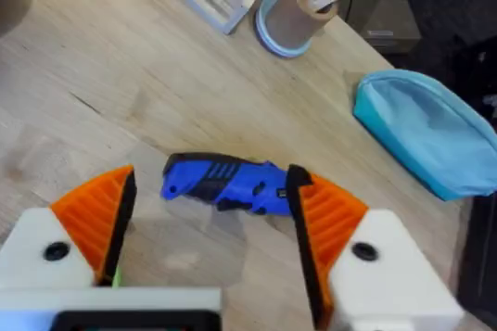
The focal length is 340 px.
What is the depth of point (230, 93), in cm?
37.8
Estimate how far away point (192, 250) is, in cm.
32.5
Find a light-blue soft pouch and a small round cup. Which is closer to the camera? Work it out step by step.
Light-blue soft pouch: pixel (427, 130), depth ≈ 42.3 cm
Small round cup: pixel (288, 22), depth ≈ 37.6 cm
Comparison: 37.6 < 42.3
Closer to the camera: small round cup
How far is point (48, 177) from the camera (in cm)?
28.7
